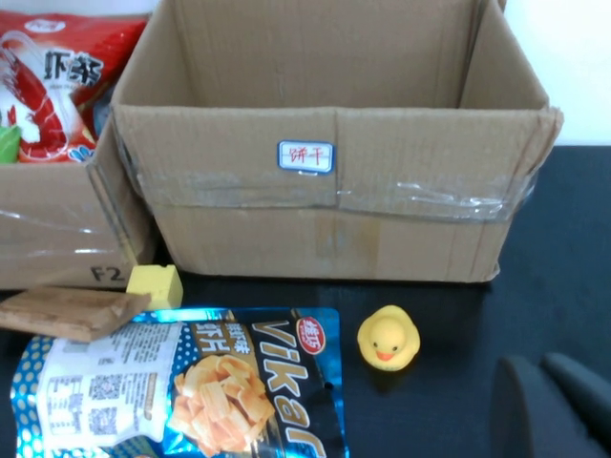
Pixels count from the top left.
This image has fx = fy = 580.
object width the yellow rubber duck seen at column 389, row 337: 4.7 cm
